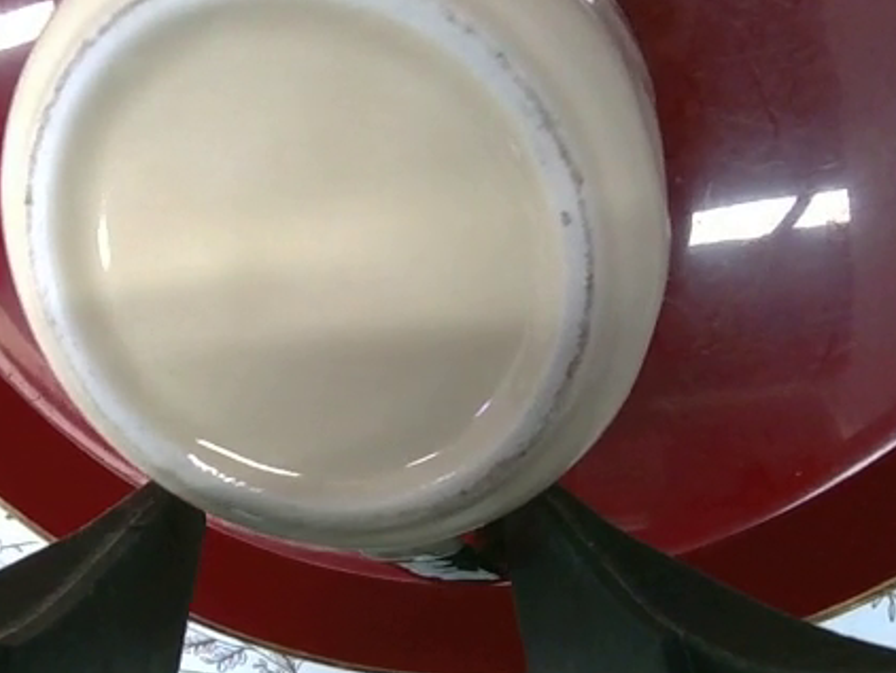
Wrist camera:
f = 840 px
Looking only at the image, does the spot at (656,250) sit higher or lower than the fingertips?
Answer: Higher.
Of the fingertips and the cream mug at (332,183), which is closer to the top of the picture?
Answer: The cream mug at (332,183).
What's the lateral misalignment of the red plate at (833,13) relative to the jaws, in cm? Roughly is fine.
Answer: right by 8
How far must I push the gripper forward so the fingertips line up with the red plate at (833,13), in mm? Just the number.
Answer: 60
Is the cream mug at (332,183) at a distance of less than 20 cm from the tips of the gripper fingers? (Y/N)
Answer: Y.
